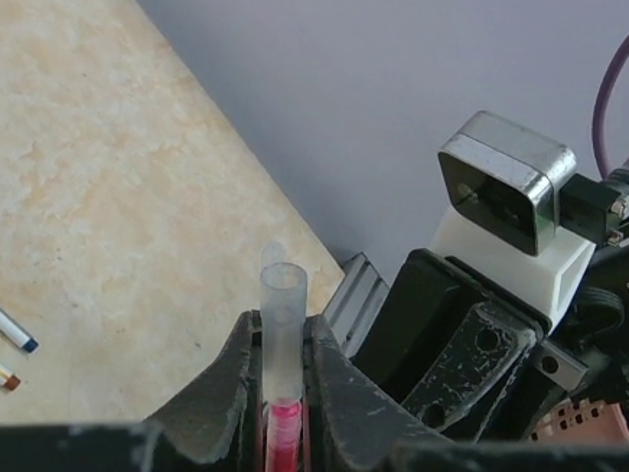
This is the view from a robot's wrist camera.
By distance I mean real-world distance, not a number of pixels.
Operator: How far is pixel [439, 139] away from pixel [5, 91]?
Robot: Around 18.8 in.
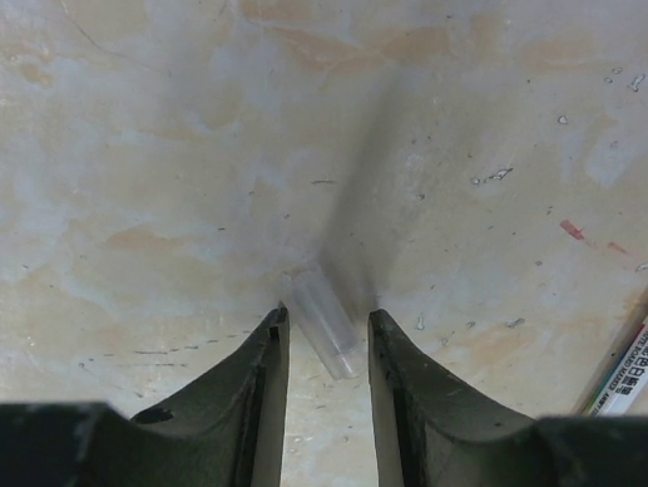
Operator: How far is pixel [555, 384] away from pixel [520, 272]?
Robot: Around 2.1 in.
